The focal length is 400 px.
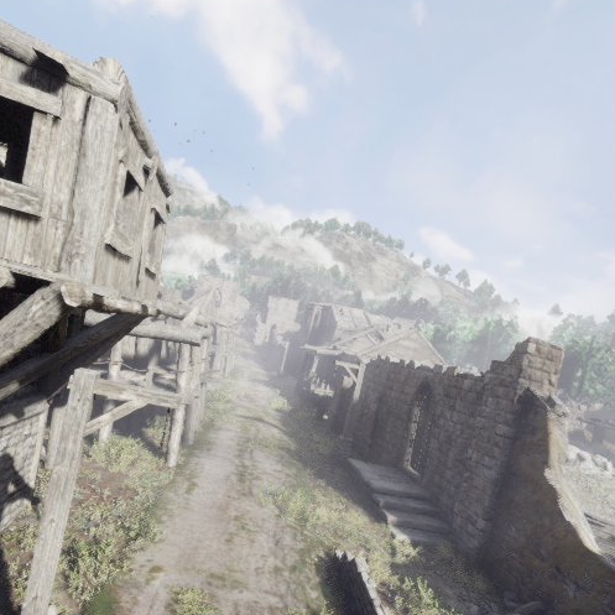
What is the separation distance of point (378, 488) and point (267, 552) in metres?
5.98

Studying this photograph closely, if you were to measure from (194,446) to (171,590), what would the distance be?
8.53 metres

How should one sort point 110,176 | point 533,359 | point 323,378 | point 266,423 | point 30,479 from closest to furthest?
point 110,176 < point 30,479 < point 533,359 < point 266,423 < point 323,378

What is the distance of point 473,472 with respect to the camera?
12.6m

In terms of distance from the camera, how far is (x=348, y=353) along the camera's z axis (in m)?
34.6

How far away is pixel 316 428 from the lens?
2388 cm

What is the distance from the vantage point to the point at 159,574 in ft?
25.1

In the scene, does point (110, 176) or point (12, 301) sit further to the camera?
point (12, 301)

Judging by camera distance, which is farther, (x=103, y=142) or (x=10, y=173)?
(x=10, y=173)

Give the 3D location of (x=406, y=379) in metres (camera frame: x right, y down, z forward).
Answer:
(4.54, 3.43, 18.60)

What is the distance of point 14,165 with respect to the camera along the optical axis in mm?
6985

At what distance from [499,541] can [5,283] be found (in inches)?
524

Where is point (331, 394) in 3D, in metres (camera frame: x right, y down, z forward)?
(1.73, 6.77, 30.10)

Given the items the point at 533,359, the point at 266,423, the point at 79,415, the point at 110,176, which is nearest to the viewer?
the point at 79,415

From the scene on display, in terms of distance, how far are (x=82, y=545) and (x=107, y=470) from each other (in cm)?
397

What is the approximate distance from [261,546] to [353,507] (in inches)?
198

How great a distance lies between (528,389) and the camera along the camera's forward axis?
11.9m

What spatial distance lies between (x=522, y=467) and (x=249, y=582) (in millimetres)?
8052

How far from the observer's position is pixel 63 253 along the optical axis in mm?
4995

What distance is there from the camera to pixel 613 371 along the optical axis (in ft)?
98.8

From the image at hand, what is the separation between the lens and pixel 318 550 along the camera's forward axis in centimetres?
1023

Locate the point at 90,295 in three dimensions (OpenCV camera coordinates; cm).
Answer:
(-288, -15, 507)

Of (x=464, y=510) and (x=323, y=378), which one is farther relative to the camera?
(x=323, y=378)
